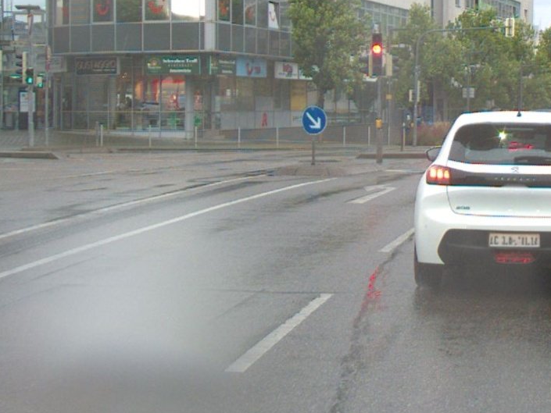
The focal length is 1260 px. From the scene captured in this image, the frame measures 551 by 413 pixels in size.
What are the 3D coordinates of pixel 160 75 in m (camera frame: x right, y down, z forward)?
(-5.96, -6.56, 66.57)

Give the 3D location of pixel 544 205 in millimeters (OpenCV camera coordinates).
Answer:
(2099, -1, 9755)

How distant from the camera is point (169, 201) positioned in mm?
18751

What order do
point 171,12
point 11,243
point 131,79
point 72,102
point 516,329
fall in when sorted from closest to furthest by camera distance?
point 516,329 → point 11,243 → point 171,12 → point 72,102 → point 131,79

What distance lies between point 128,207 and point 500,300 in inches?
354

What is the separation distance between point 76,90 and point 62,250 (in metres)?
59.2

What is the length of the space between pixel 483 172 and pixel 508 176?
0.22m

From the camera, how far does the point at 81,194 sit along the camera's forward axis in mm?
20054

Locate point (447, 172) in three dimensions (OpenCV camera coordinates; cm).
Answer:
(136, -25, 992)

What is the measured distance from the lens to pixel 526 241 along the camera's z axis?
9.75 m

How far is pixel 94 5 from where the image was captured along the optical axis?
218 ft

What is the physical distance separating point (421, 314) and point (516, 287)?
3.98 feet

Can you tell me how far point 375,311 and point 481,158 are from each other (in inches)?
58.5

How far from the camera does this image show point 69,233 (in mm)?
14282

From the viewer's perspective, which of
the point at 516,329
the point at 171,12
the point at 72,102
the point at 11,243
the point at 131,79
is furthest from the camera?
the point at 131,79

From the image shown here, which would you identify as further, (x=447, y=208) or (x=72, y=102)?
(x=72, y=102)

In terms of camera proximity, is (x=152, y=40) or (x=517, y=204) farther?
(x=152, y=40)

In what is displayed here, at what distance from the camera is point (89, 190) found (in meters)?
20.9

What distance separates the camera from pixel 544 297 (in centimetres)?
975

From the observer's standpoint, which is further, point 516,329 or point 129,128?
point 129,128

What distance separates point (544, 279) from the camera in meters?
9.71

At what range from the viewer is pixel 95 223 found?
15433 mm

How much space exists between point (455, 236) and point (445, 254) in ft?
0.49
